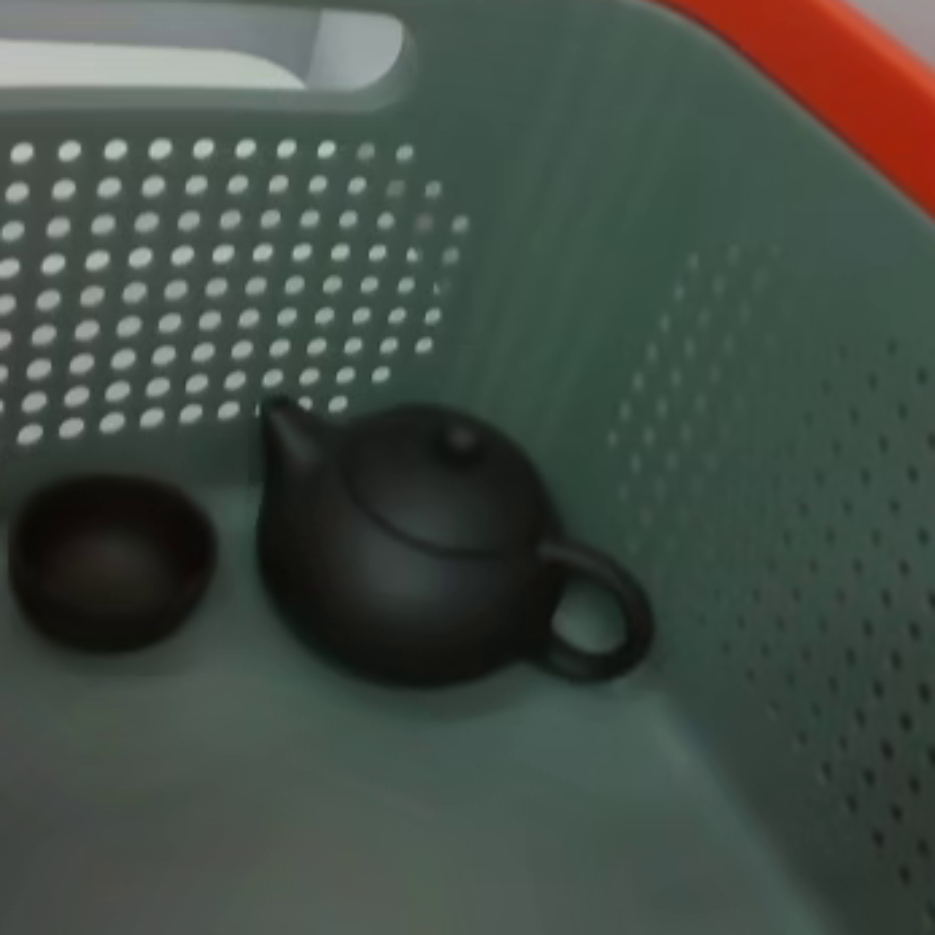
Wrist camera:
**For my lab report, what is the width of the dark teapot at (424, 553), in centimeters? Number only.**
8.0

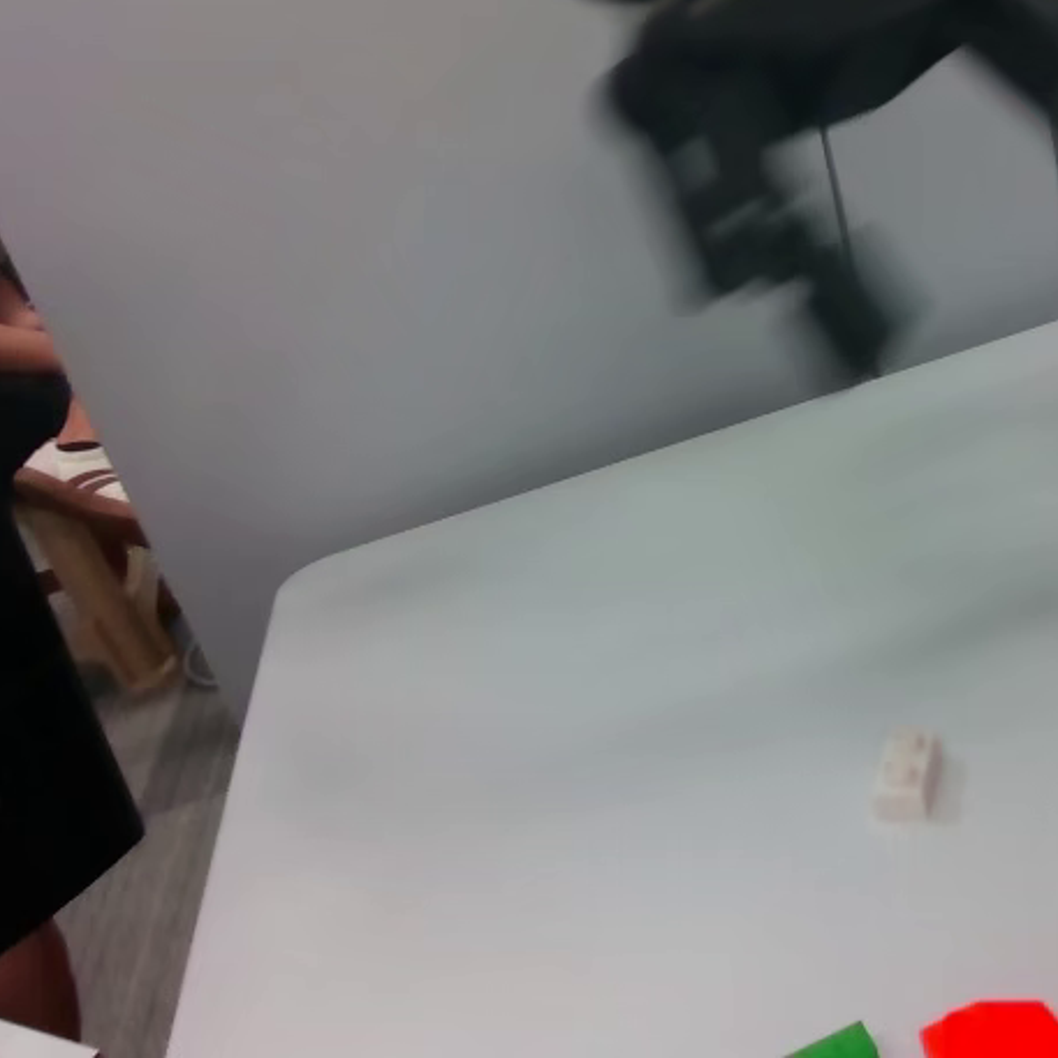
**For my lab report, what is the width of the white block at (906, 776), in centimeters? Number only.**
1.9

